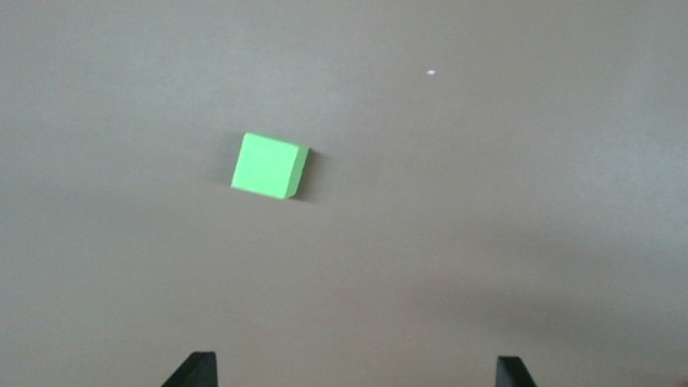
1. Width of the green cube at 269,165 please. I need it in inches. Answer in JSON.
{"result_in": 2.7}
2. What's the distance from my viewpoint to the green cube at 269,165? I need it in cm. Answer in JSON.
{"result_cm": 50.5}
